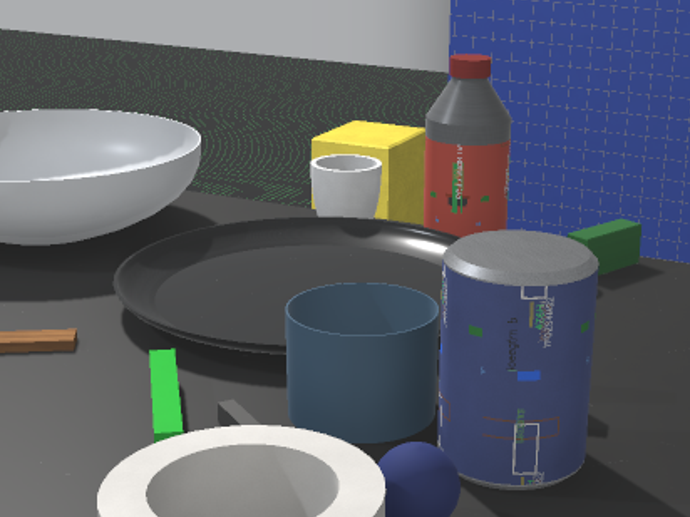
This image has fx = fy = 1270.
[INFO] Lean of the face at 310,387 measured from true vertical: 1 degree
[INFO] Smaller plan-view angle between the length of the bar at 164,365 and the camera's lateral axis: 81 degrees
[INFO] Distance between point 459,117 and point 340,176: 11.2 centimetres
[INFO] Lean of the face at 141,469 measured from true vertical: 90 degrees
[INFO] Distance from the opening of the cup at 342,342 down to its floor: 5.5 centimetres
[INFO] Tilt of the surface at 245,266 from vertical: 90 degrees
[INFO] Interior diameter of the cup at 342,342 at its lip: 7.8 centimetres
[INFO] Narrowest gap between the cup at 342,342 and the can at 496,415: 1.6 centimetres
